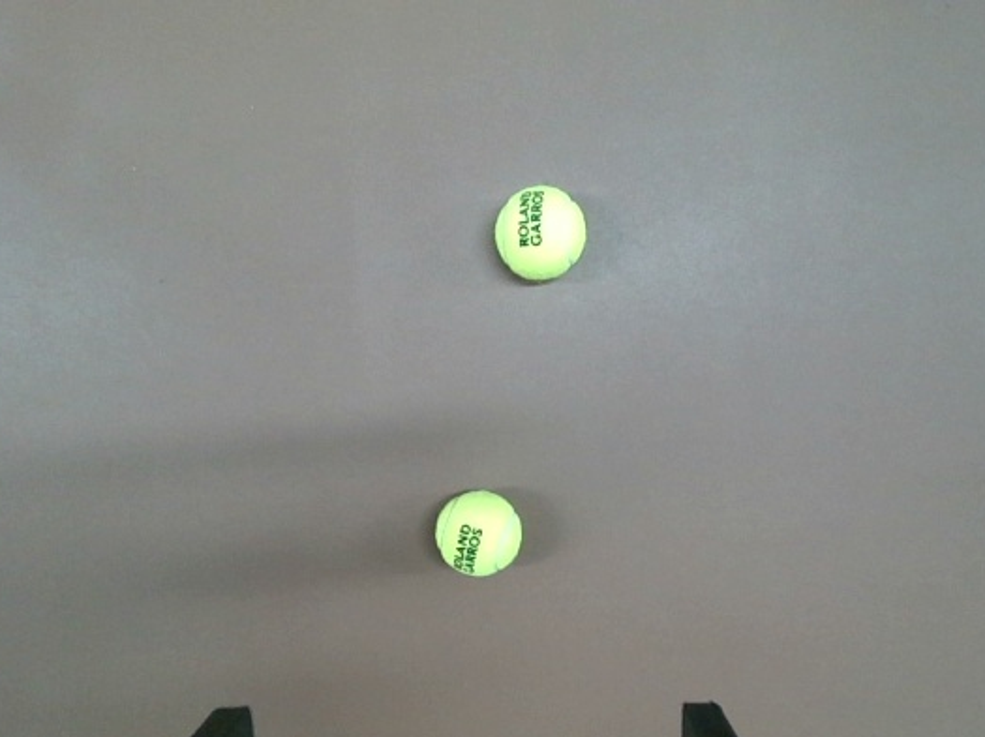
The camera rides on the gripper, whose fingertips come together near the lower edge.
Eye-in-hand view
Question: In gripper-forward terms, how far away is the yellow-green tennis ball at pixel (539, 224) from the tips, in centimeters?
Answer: The forward offset of the yellow-green tennis ball at pixel (539, 224) from the gripper's fingertips along the gripper's pointing direction is 37.9 centimeters.

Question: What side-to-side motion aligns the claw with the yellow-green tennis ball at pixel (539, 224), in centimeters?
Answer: The TCP must translate sideways to align with the yellow-green tennis ball at pixel (539, 224), by 3.1 centimeters right.

